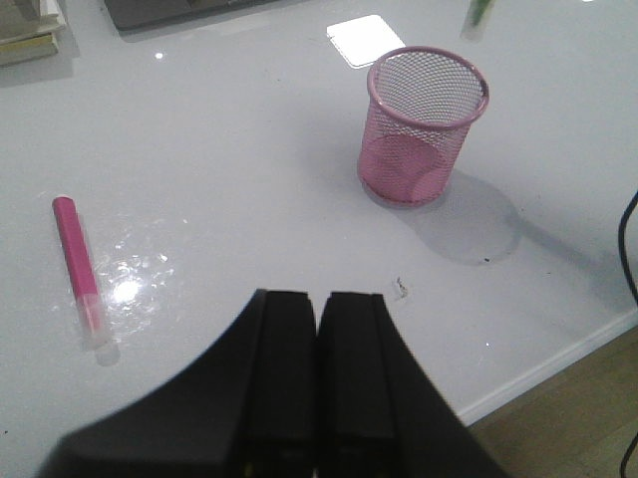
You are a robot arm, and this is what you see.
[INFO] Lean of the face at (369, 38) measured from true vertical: 90°
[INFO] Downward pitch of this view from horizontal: 58°
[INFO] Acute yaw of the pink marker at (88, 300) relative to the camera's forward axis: 29°
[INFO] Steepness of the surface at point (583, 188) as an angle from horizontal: 0°
